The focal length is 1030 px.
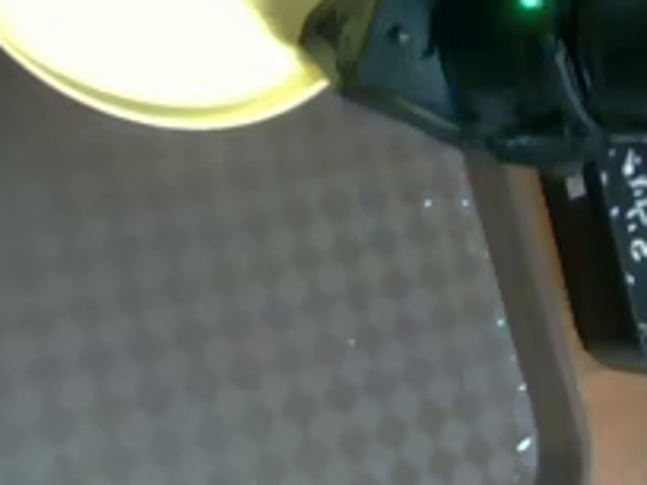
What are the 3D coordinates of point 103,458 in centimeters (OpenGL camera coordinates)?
(-7.5, -7.2, -35.0)

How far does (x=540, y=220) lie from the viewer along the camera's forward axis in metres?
0.45

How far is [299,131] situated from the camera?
404mm

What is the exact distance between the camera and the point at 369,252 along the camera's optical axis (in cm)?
40.9

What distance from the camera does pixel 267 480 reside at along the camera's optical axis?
37.5 centimetres

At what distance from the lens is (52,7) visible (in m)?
0.35

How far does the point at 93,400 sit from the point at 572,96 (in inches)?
7.35

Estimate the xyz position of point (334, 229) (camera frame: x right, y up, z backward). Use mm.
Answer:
(4, 6, -404)

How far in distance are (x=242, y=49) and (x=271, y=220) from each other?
0.07 m

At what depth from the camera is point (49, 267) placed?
35.2 centimetres

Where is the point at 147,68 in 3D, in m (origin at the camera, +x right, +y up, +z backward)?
(-0.063, 0.062, -0.361)

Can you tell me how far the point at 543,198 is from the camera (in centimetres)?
45.8

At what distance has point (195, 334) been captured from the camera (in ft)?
1.22

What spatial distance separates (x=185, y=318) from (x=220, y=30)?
10.7cm

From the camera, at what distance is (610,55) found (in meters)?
0.26
